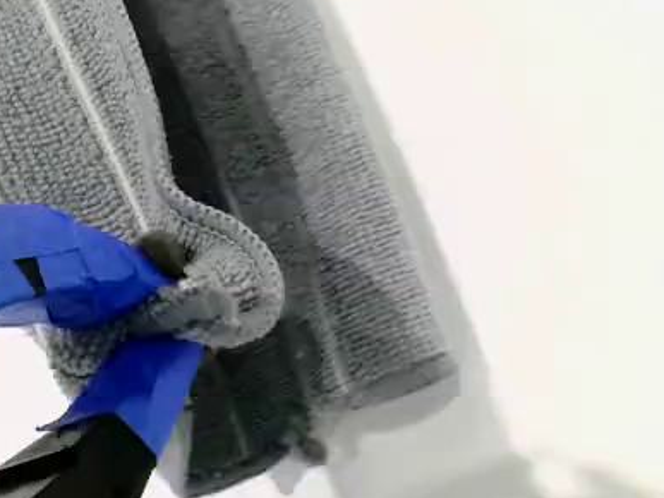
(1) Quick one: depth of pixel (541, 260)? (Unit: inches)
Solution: Its depth is about 6.3 in.
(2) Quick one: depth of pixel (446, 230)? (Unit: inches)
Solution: Its depth is about 6.7 in.
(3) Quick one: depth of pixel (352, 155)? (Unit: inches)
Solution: Its depth is about 6.8 in.
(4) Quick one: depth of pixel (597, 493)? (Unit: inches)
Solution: Its depth is about 6.3 in.
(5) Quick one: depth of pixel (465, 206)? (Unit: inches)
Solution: Its depth is about 6.6 in.
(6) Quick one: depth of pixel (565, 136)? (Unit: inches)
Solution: Its depth is about 6.2 in.
